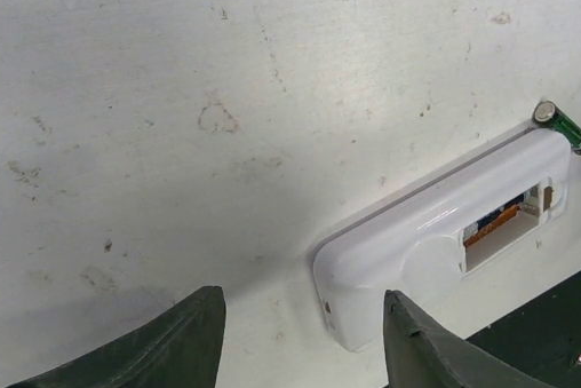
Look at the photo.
[request] From the wrist camera view, how far is the green battery from the fingertips?
[reply] Approximately 6.0 in.
